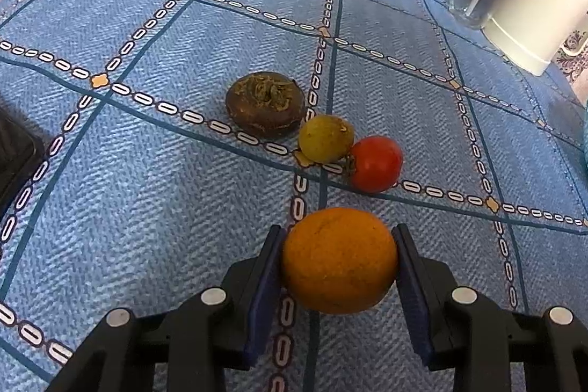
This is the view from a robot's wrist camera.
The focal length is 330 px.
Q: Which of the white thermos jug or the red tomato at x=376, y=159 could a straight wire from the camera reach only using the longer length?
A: The white thermos jug.
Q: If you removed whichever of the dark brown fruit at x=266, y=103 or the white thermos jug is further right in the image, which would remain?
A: The dark brown fruit.
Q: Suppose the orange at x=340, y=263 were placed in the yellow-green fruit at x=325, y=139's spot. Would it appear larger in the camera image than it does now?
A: No.
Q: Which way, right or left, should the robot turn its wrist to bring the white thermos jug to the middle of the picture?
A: Right.
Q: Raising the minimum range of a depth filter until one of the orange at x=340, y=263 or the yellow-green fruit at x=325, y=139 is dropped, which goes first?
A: The orange.
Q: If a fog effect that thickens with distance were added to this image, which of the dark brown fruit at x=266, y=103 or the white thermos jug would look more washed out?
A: The white thermos jug.
